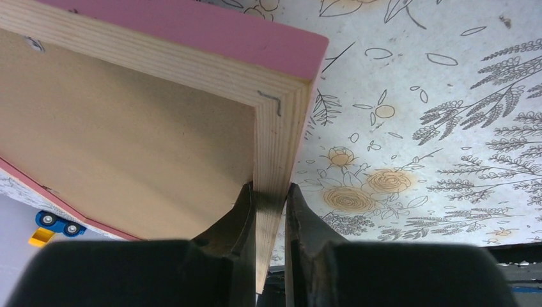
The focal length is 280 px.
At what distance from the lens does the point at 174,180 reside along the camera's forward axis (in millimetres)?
188

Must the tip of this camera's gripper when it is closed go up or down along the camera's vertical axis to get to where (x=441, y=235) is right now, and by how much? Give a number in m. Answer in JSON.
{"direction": "down", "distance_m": 0.047}

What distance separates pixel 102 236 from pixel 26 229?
0.146m

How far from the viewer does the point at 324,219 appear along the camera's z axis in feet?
0.842

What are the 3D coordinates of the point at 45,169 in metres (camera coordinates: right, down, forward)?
(-0.233, 0.013, 0.279)

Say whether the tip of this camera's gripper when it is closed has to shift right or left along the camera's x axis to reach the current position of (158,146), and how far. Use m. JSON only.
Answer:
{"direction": "left", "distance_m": 0.064}

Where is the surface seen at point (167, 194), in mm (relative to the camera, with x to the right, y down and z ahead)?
(-84, 30, 218)

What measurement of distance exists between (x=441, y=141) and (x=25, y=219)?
792 mm

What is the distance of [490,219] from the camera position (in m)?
0.189

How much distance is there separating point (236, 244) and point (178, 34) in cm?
5.8

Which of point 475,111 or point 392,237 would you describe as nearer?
point 475,111

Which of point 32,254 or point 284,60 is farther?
point 32,254

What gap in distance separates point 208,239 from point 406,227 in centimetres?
20.4

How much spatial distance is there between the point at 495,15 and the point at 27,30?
0.154m

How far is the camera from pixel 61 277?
31 millimetres

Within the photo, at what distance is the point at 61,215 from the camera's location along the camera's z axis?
57.2cm

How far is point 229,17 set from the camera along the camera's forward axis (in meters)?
0.080

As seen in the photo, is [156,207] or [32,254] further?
[32,254]

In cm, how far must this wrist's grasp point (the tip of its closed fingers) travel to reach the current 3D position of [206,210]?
8.6

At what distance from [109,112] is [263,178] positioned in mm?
90

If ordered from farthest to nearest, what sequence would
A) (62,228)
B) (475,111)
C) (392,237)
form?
(62,228)
(392,237)
(475,111)

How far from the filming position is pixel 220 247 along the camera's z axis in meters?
0.070

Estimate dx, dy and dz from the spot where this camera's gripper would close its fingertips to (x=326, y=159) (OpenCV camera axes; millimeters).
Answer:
(35, -16, 33)

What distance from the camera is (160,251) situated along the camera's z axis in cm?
3.3

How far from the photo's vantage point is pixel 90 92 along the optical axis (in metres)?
0.133

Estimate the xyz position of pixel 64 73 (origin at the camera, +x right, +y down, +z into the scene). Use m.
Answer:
(-0.097, -0.039, 0.127)

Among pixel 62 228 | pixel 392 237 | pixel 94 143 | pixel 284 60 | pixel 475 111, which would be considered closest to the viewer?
pixel 284 60
